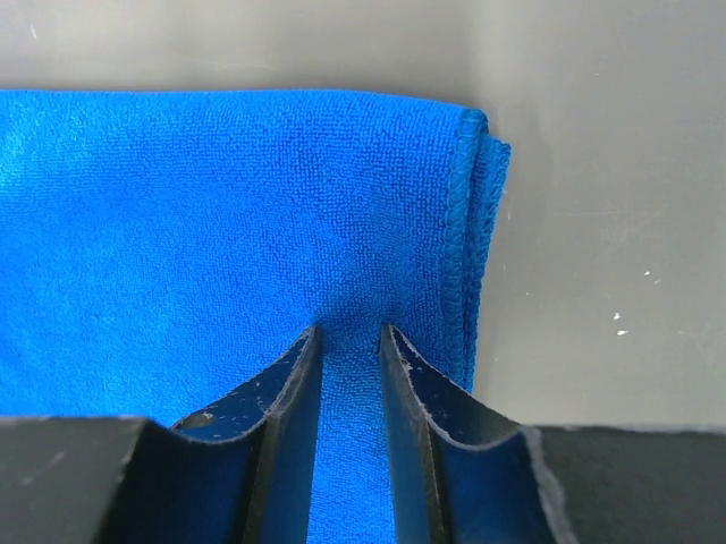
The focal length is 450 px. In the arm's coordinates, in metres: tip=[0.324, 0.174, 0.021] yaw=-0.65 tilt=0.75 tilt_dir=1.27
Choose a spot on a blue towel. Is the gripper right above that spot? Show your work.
Blue towel: pixel (183, 229)
Where the gripper would land: (351, 335)
Offset right in the picture ≈ -0.057 m
Offset up in the picture ≈ 0.034 m
Picture right, in the arm's axes = (cos(yaw), sin(yaw)) = (cos(-0.65), sin(-0.65)) = (0.796, -0.605)
Picture up, in the arm's axes = (-sin(yaw), cos(yaw)) = (0.605, 0.796)
Move = offset right · picture right + offset up · picture up = -0.057 · (0.796, -0.605) + 0.034 · (0.605, 0.796) = (-0.025, 0.062) m
Goal = tip + move = (0.324, 0.174) + (-0.025, 0.062) = (0.299, 0.236) m
Length of the move = √((-0.025)² + 0.062²) = 0.067 m
Lined up (within 0.02 m)? 0.067 ≥ 0.02, so no
